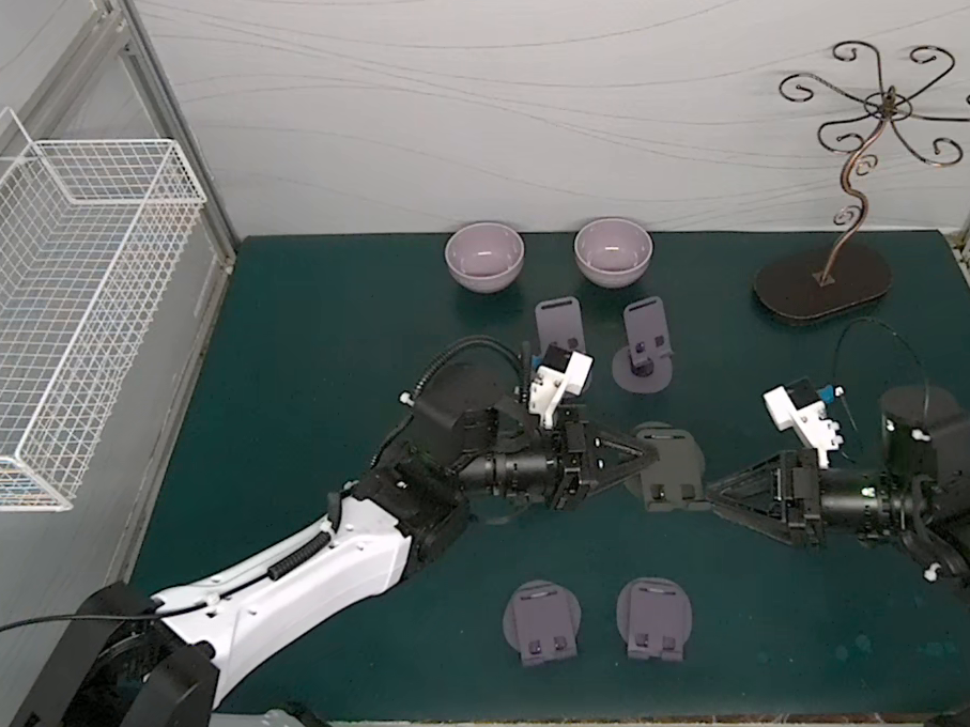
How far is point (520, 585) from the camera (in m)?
0.89
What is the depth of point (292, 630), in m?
0.51
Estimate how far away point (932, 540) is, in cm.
60.1
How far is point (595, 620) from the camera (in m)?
0.86
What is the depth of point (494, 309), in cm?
116.8
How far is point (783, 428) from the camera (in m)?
0.74
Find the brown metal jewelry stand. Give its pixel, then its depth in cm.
(821, 283), 117.2 cm
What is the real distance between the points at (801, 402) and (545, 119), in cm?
58.8
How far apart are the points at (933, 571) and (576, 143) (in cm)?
76.5
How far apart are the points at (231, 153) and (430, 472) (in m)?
0.72
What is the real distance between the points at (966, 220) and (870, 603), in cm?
67.7
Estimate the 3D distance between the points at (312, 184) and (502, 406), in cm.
71.2
